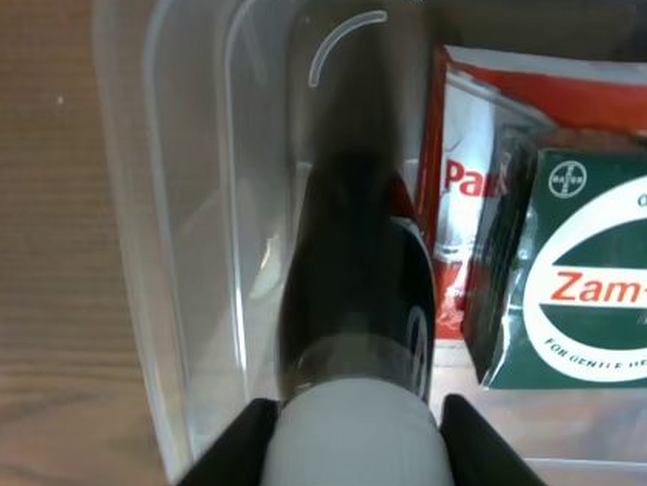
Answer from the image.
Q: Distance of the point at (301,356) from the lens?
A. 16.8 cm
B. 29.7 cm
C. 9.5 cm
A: C
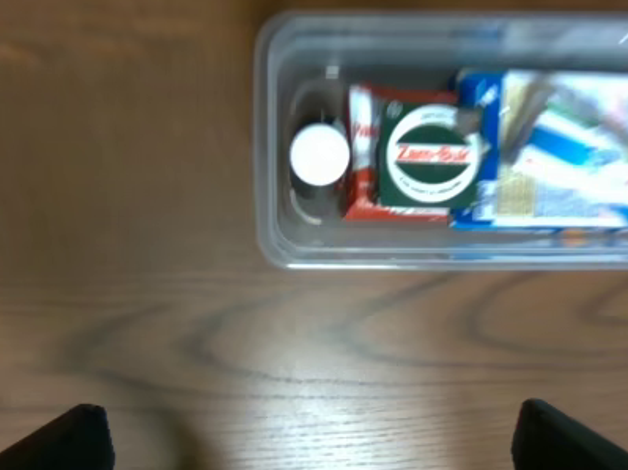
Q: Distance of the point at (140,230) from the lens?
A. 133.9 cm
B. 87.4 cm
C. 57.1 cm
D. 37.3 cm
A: D
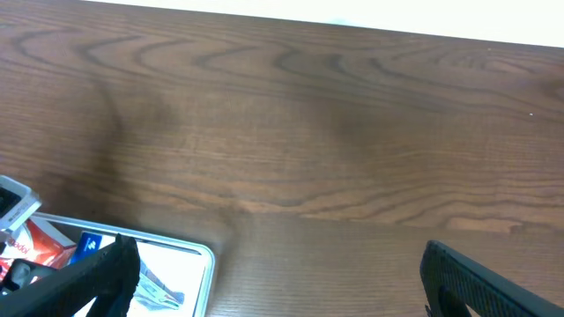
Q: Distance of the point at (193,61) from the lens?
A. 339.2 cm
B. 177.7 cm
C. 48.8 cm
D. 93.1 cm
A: C
